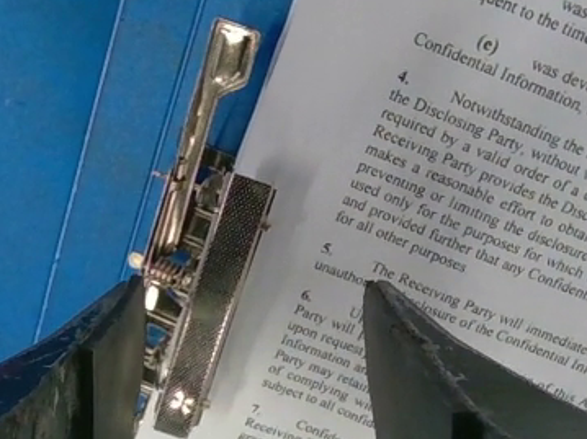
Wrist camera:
- point 322,95 ↔ point 205,137 distance (inches): 1.2
- viewer distance to the metal spine clip seen at 203,237 (inches): 6.6
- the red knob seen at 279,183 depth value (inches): not in frame
